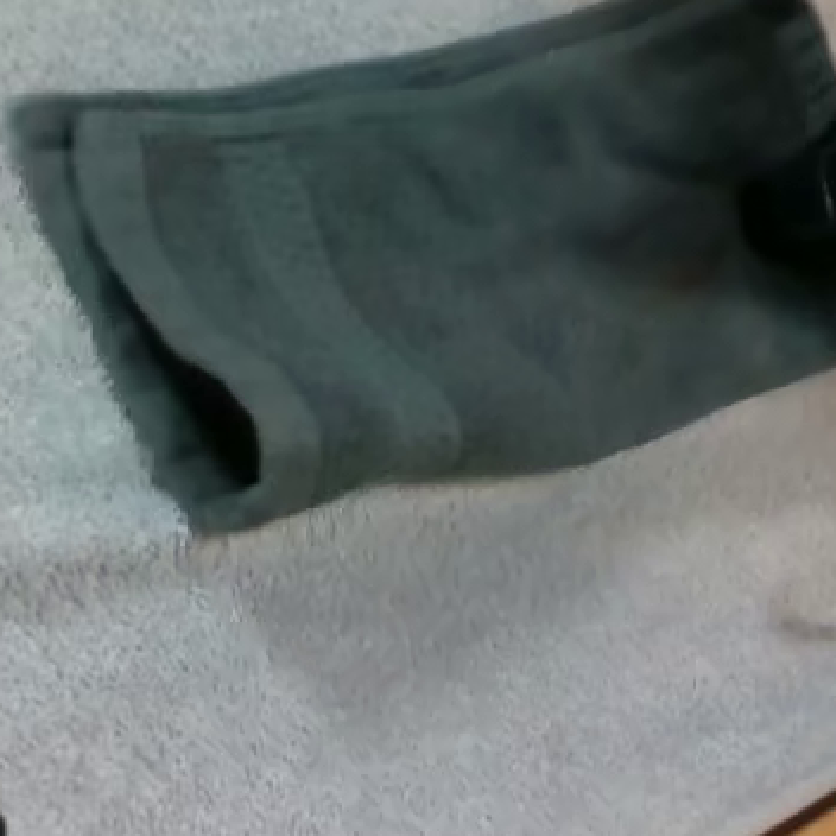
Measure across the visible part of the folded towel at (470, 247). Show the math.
Real span ≈ 15.0 cm
Edges: (429, 50), (518, 476)
Apparent span = √((518 - 429)² + (476 - 50)²) = 435 px
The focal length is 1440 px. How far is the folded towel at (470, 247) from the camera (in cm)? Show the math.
Depth = focal length · real span / apparent span = 1440 · 15.0 / 435 = 49.7 cm
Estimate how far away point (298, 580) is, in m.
0.40
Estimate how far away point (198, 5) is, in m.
0.45
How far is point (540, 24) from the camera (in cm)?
52.5
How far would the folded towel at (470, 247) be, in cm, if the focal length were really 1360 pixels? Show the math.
Depth = focal length · real span / apparent span = 1360 · 15.0 / 435 = 46.9 cm
